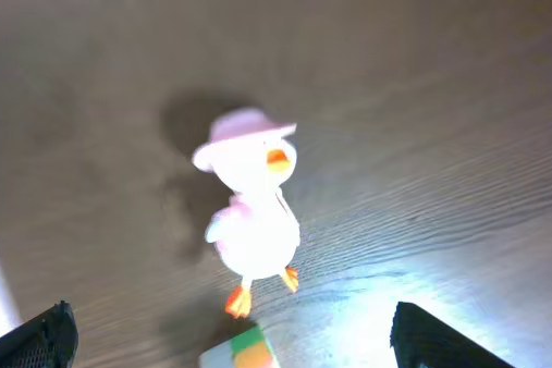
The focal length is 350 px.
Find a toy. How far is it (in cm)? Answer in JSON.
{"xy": [248, 156], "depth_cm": 20.2}
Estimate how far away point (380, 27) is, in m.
0.257
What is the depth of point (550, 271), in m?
0.284
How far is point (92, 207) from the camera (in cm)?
24.5
